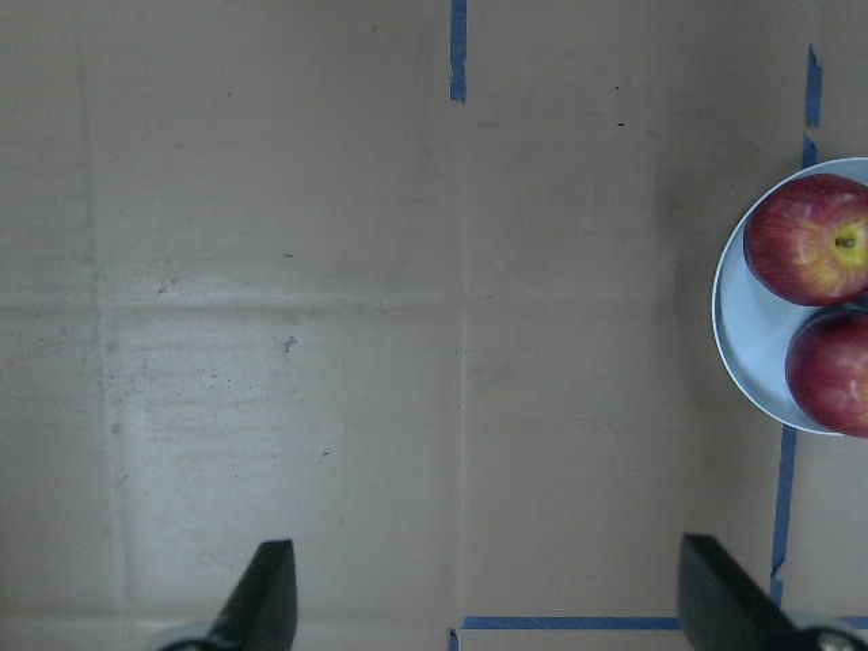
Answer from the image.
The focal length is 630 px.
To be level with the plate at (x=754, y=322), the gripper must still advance 10.7 in.
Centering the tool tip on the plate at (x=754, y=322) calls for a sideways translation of 7.9 in to the right.
